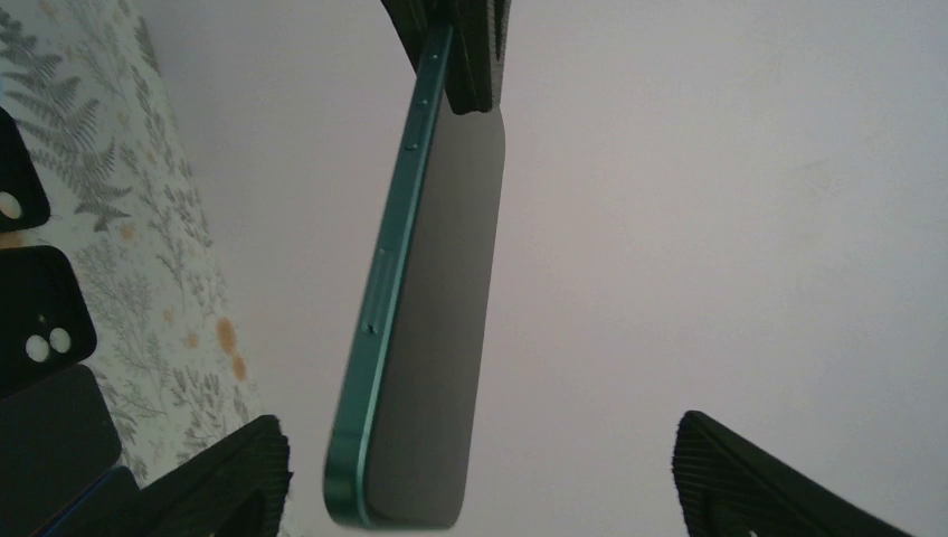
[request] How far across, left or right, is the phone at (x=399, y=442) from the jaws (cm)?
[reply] Left: 1.7 cm.
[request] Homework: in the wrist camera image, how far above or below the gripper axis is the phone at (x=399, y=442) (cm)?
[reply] Up: 0.1 cm.
